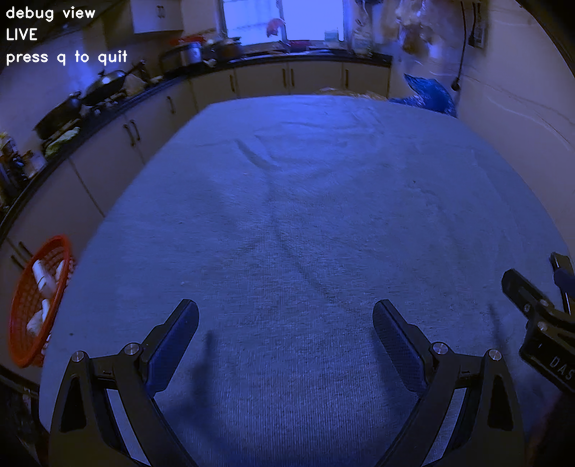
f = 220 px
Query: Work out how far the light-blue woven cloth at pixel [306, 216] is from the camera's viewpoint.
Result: approximately 18.8 centimetres
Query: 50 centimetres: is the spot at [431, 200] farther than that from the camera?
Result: no
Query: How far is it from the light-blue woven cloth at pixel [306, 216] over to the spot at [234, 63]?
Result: approximately 158.7 centimetres
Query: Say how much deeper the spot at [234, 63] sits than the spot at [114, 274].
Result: approximately 99.8 centimetres
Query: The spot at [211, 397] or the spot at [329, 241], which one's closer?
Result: the spot at [211, 397]
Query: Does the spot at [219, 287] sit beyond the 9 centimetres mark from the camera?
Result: yes
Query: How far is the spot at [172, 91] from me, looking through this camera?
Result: approximately 106.5 centimetres
